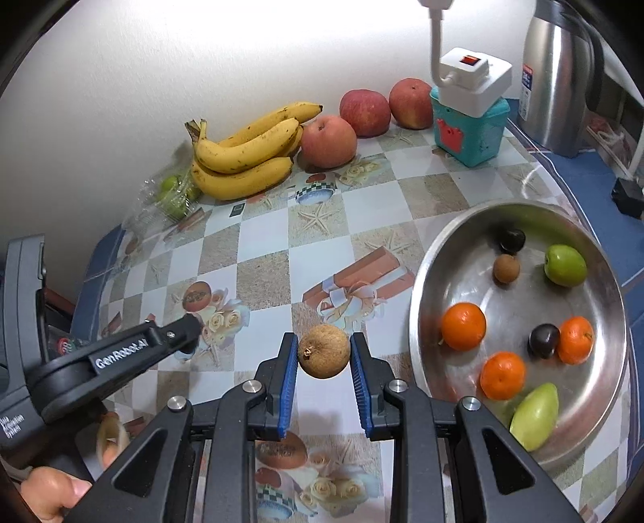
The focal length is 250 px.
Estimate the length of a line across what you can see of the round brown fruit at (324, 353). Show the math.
Real size ≈ 2.6 cm
Edge pixels: (324, 324), (324, 378)
Apparent size = 378 - 324 = 54 px
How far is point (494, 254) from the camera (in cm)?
18.6
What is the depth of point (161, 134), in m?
0.341
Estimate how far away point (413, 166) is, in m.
0.259
